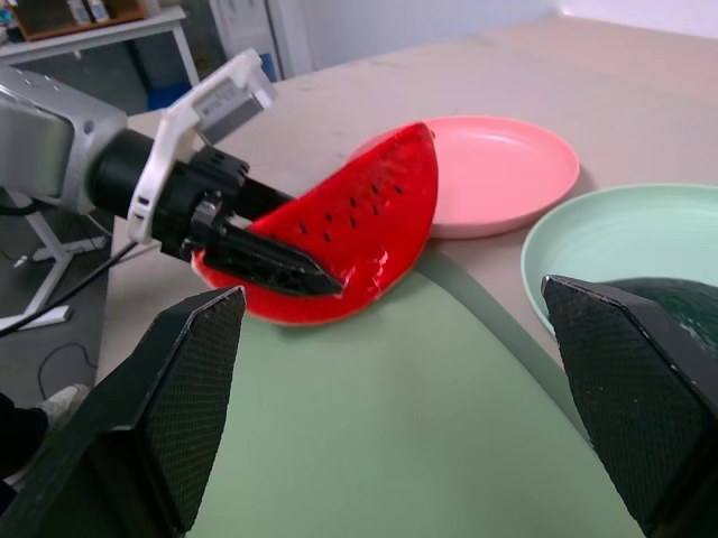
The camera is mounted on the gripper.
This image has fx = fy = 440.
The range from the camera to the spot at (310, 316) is 0.253 metres.
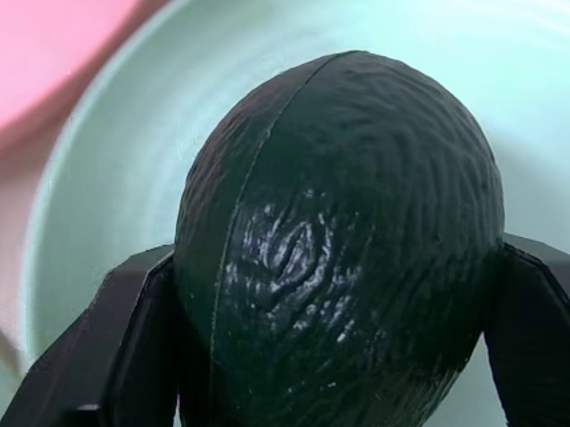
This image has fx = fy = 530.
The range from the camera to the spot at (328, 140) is 0.074 metres.
